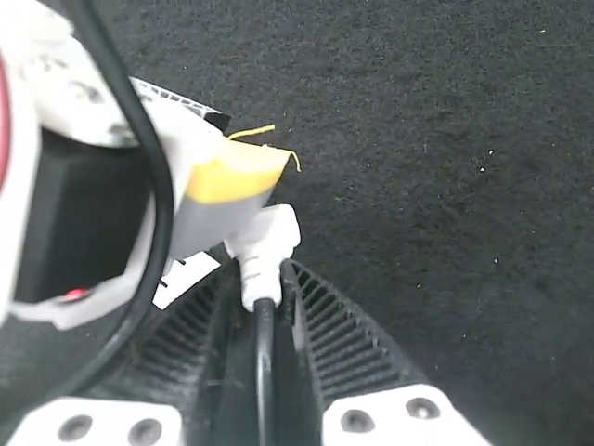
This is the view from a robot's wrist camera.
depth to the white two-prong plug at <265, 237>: 5.1 inches.
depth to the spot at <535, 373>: 7.0 inches.
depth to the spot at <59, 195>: 2.6 inches.
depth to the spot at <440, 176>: 8.1 inches.
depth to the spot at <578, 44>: 8.7 inches.
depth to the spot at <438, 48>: 8.9 inches.
